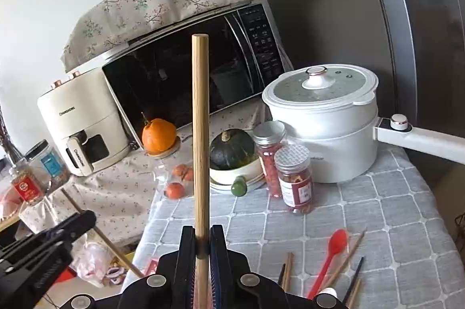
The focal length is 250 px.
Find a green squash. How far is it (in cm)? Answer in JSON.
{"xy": [232, 149], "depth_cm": 50.1}
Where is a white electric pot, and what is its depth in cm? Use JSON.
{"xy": [327, 104], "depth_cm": 33.2}
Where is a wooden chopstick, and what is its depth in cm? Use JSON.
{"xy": [340, 268], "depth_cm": 29.7}
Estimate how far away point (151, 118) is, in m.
0.61
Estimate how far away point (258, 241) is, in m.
0.41
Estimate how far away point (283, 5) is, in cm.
68.6
